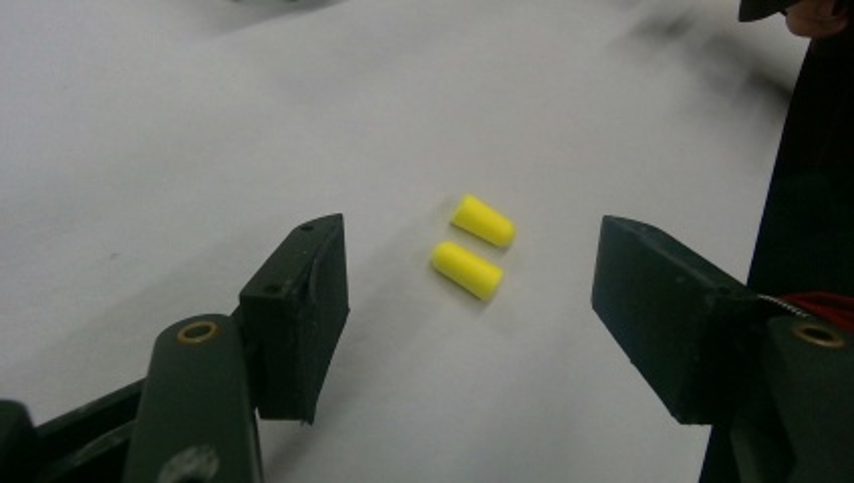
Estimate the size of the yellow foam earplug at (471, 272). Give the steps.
True size ≈ 2.5 cm
Edges: (433, 251), (496, 286)
Apparent size = √((496 − 433)² + (286 − 251)²) = 72 px
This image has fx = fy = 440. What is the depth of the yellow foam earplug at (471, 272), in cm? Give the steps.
Depth = focal length × true size ÷ apparent size = 440 × 2.5 ÷ 72 = 15.3 cm
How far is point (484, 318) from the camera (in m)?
0.155
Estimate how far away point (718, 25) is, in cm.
37.4
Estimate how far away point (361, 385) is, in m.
0.130
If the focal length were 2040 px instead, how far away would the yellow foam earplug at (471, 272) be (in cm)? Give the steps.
Depth = focal length × true size ÷ apparent size = 2040 × 2.5 ÷ 72 = 70.8 cm
